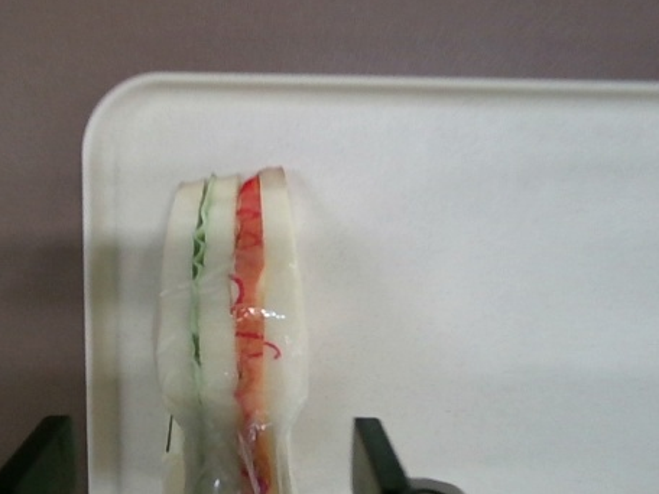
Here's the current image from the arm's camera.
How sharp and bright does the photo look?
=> The photo is somewhat soft and grainy, with dim, uneven lighting.
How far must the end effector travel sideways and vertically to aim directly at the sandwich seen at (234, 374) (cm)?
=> You'd go 0.5 centimeters to the right and 1.0 centimeters up.
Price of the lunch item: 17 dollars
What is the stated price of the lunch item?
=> The lunch item is priced at 17 dollars.
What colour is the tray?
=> Off-white
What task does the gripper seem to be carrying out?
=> It seems to be picking up or placing a wrapped sandwich on a tray.
